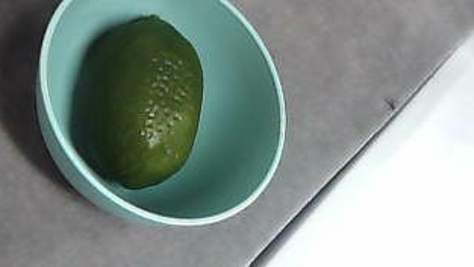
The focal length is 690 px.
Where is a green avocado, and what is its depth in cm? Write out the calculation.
Position in the image: (140, 82)
Endpoints: (131, 187), (147, 18)
Span in pixels = √((147 − 131)² + (187 − 18)²) = 170 px
True span ≈ 8.0 cm
Depth = focal length × true span / span in pixels = 690 × 8.0 / 170 = 32.5 cm
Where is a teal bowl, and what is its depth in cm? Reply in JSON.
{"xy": [238, 150], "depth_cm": 34.5}
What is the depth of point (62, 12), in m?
0.29
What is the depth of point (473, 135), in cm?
47.2
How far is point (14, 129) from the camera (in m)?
0.33
